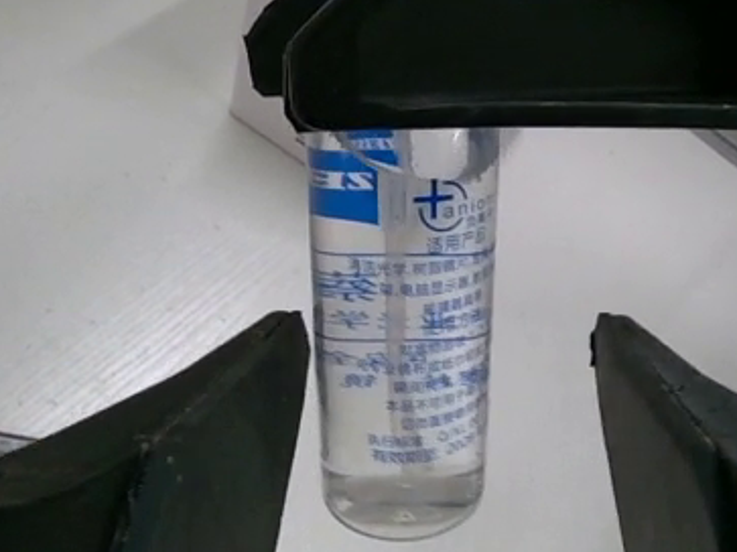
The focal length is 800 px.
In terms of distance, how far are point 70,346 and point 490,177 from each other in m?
0.339

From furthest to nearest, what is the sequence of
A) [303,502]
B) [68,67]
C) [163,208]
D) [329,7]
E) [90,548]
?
[68,67]
[163,208]
[303,502]
[329,7]
[90,548]

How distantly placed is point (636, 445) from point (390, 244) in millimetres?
47

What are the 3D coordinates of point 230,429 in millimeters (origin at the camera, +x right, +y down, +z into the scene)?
(-18, 20, 108)

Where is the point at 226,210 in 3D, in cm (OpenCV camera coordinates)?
(-8.2, -3.9, 48.3)

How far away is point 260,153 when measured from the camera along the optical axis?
51.2cm

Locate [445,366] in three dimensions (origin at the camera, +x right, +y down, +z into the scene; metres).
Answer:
(0.013, 0.015, 0.130)

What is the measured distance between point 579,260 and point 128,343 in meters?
0.293

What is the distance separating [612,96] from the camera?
0.361 feet

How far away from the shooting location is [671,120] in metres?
0.109

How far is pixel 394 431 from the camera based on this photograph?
0.133m

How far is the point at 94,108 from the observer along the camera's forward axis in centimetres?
49.6

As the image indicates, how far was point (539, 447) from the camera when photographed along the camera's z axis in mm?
454

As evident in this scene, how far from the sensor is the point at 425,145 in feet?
0.385

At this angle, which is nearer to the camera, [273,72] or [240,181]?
[273,72]

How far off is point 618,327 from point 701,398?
37 mm

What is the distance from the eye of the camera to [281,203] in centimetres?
49.7

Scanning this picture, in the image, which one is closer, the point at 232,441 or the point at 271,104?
the point at 232,441

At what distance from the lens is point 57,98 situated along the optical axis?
0.493m

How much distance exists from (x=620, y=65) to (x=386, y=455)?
7.3cm

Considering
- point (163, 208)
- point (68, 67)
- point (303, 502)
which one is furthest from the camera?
point (68, 67)

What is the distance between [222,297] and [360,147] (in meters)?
0.344

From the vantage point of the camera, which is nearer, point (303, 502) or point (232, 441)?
point (232, 441)
